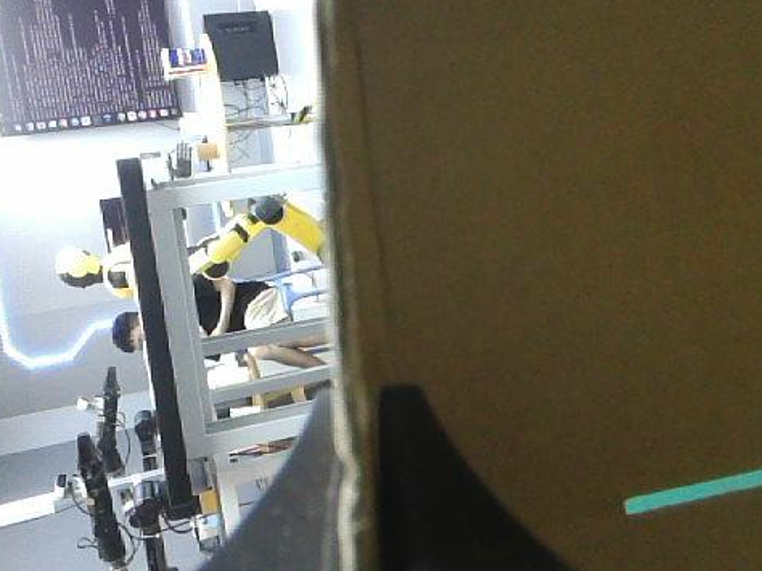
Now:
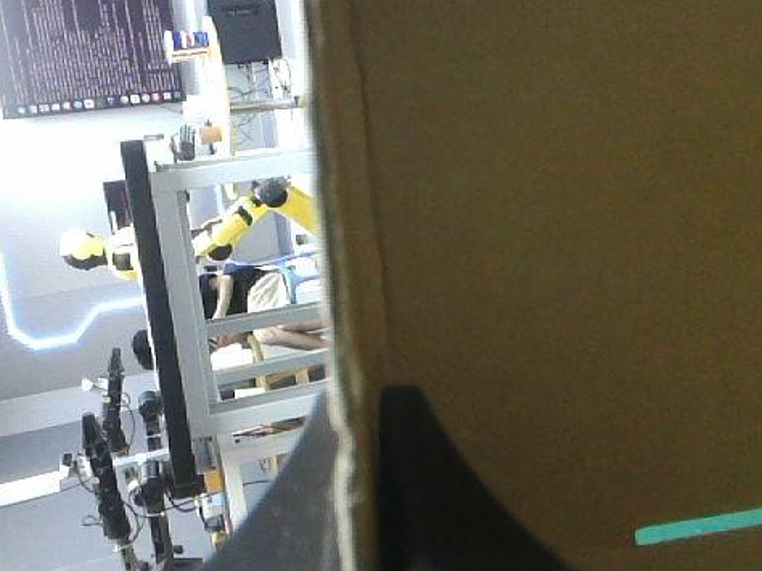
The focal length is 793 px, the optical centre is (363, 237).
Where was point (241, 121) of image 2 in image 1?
[238, 138]
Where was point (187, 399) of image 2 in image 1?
[183, 418]
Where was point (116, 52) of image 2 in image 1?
[113, 69]
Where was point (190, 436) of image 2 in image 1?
[186, 456]
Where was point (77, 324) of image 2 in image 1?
[73, 342]
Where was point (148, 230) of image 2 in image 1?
[145, 248]
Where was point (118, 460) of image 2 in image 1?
[113, 481]
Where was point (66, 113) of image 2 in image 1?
[63, 130]
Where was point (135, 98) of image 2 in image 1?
[132, 116]
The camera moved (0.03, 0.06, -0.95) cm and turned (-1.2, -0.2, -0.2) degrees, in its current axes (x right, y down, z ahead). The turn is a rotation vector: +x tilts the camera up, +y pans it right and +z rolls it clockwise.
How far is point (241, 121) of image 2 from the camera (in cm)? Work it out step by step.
In image 1: (238, 138)
Lens distortion: small
Corrected for the turn = (238, 138) rotated by (1.2, 0.2, 0.2) degrees = (241, 121)
Disparity in x = 241 - 241 = 0 px, too small to triangulate
Depth ≈ 412.2 cm
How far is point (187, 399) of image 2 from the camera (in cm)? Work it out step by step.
In image 1: (183, 418)
Lens distortion: small
Corrected for the turn = (183, 418) rotated by (1.2, 0.2, 0.2) degrees = (186, 400)
Disparity in x = 186 - 187 = -1 px, too small to triangulate
Depth ≈ 156.0 cm
